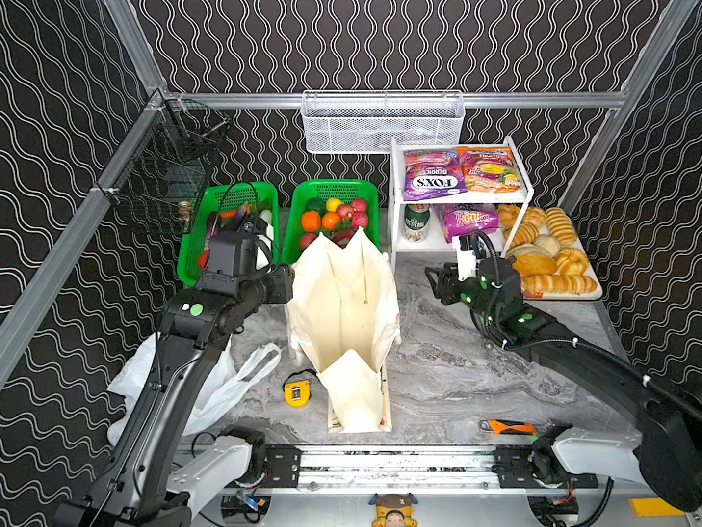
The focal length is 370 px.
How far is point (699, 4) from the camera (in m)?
0.754
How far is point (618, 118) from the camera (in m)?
0.971
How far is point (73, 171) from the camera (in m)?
0.671
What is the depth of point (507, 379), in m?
0.879
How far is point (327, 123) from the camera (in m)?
0.866
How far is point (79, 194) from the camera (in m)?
0.685
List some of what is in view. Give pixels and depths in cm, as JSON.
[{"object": "green drink can", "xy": [416, 217], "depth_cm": 86.3}, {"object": "purple Fox's candy bag", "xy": [426, 173], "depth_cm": 79.4}, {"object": "cream canvas tote bag", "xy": [341, 307], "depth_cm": 98.9}, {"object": "white bread tray", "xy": [549, 259], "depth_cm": 104.3}, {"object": "white two-tier shelf", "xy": [438, 195], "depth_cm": 78.2}, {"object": "yellow tape measure", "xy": [298, 393], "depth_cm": 84.0}]
